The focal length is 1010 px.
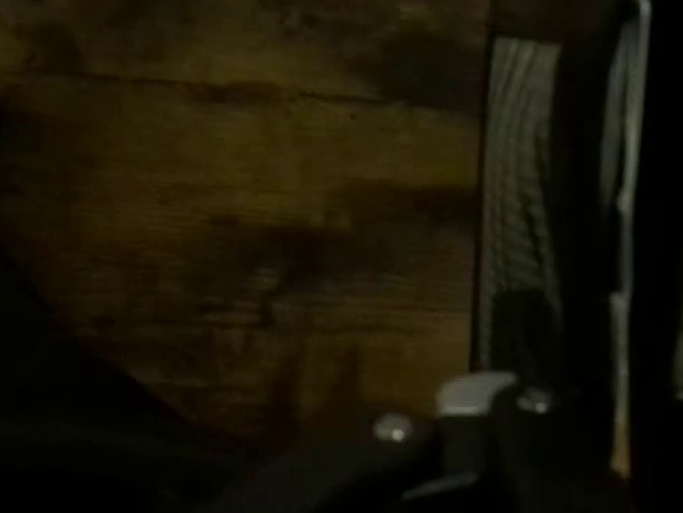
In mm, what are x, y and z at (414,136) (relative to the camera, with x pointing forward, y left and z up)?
(351, -26, 42)

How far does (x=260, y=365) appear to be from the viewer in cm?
36.7

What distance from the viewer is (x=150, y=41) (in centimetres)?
35.4

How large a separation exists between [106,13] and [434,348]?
0.163 meters

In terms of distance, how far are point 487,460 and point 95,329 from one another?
0.271 m

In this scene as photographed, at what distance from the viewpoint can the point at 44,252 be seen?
36.7cm

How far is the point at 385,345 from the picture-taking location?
14.27 inches

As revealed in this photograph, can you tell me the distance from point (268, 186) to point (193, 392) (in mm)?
81

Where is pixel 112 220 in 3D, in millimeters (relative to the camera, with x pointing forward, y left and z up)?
(364, 81, 13)

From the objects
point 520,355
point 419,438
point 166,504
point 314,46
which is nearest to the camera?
point 419,438

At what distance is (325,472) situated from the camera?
111mm

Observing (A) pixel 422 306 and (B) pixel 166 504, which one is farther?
(A) pixel 422 306

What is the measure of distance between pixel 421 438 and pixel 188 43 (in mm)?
260

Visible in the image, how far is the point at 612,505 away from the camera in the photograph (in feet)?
0.321

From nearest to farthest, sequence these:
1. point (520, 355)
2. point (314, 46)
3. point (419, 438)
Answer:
point (419, 438) < point (520, 355) < point (314, 46)

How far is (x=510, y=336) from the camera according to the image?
6.54 inches

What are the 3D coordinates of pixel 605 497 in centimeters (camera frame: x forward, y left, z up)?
(9.9, -2.7, -2.4)

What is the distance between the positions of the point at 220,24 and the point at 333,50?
0.129 feet

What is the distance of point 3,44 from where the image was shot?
1.174ft

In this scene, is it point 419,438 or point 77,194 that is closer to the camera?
point 419,438

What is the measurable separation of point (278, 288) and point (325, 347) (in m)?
0.027

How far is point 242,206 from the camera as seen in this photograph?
35.9 centimetres

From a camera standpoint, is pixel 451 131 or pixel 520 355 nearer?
pixel 520 355
